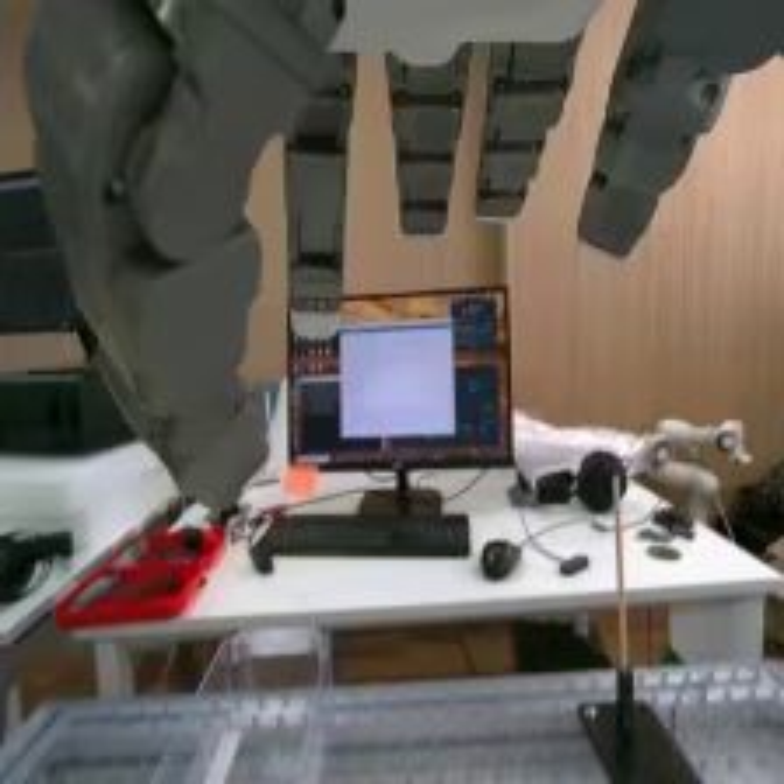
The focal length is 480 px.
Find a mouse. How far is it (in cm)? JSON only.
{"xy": [498, 558], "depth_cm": 83.6}
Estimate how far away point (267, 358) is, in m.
2.721
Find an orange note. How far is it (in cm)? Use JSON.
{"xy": [299, 481], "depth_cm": 111.9}
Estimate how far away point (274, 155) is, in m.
2.686
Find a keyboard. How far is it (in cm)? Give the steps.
Pixel: (299, 533)
Edge pixels: (264, 537), (467, 537)
Size in pixels = 467 - 264 = 203 px
Physical size: about 42.0 cm
Distance from the camera = focal length * physical size / size in pixels = 480 * 42.0 / 203 = 99.3 cm
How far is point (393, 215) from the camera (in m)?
2.716
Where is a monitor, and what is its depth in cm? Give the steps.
Pixel: (404, 383)
Edge pixels: (292, 381), (509, 381)
Size in pixels = 509 - 292 = 217 px
Physical size: about 51.2 cm
Distance from the camera = focal length * physical size / size in pixels = 480 * 51.2 / 217 = 113.3 cm
